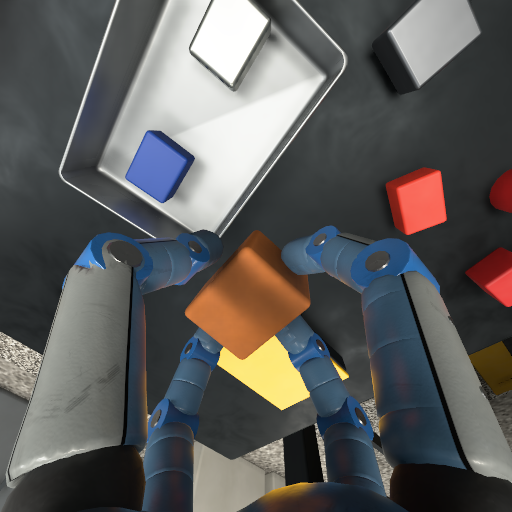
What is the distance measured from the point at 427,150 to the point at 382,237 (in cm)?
9.1

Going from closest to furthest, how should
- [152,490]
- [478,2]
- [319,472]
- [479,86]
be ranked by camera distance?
[152,490]
[478,2]
[479,86]
[319,472]

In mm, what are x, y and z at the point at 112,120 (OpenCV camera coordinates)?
(-130, -123, 215)

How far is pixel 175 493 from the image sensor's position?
0.080 meters

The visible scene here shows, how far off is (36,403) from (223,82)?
218mm

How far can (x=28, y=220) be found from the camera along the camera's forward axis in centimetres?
27.2

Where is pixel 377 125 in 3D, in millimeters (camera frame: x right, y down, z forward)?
(110, -118, 215)

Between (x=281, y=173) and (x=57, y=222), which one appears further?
(x=57, y=222)

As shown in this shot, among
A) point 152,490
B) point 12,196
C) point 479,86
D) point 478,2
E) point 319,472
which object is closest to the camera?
point 152,490

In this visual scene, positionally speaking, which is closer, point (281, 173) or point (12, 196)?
point (281, 173)

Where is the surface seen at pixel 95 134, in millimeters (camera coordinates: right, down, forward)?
(-139, -105, 206)

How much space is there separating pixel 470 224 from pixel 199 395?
0.308 metres

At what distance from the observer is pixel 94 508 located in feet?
0.103

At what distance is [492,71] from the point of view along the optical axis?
0.639ft

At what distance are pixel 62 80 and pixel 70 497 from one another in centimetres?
29.6

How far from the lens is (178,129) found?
0.724 ft

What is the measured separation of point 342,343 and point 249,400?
19.4 centimetres

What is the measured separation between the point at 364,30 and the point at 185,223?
0.750 ft

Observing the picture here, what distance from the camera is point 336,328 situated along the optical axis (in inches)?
12.84

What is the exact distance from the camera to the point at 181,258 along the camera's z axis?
0.088 m

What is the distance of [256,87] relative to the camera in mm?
204

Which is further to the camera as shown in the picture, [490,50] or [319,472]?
[319,472]

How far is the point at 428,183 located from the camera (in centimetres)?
21.2
